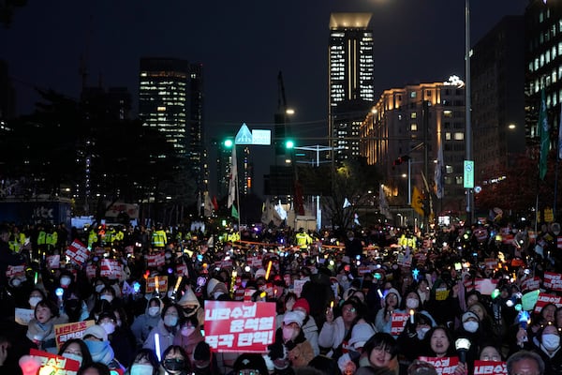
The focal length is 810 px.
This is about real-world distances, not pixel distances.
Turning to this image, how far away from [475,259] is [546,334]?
1411cm

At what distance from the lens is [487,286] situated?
14.9 m

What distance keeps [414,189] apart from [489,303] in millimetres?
20029

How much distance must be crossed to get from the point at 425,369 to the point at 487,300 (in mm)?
9155

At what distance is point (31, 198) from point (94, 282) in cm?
3542

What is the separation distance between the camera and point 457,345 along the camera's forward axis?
9.02 meters

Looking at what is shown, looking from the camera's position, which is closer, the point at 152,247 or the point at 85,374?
the point at 85,374

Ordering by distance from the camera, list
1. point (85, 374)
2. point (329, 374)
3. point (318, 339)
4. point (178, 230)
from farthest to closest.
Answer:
1. point (178, 230)
2. point (318, 339)
3. point (329, 374)
4. point (85, 374)

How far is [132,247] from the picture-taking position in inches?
1008

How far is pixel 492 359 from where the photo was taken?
318 inches

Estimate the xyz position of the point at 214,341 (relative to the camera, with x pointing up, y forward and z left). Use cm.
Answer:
(-137, 717, 59)

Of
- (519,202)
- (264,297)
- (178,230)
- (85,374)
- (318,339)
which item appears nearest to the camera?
(85,374)

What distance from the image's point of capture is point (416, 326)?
9.63 m

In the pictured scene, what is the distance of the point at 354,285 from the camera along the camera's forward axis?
16.9 m

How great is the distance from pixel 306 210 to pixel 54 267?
45072 mm

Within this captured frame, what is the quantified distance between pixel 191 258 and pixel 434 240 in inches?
470

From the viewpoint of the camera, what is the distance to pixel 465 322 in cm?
1005

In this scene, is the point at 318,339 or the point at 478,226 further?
the point at 478,226

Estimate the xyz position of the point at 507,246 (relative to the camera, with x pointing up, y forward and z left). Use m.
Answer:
(-1.61, 22.16, -6.22)

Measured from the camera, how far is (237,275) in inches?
795

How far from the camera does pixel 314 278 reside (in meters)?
15.8

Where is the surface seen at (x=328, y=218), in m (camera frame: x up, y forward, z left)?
(-2.90, 74.56, -4.38)

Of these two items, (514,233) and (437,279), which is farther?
(514,233)
